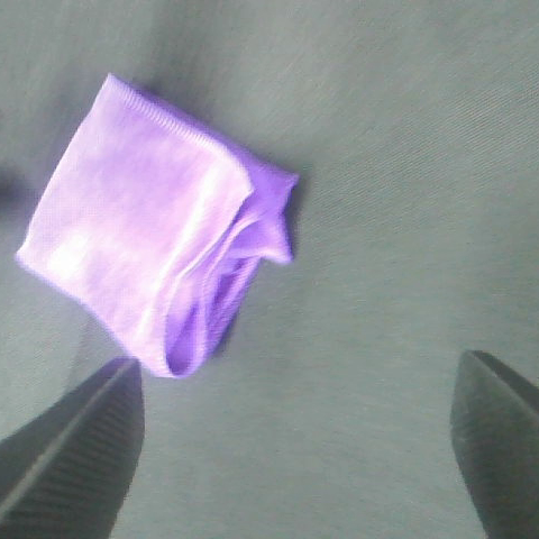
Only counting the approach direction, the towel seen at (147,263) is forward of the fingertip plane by 0.249 m.
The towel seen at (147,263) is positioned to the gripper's left.
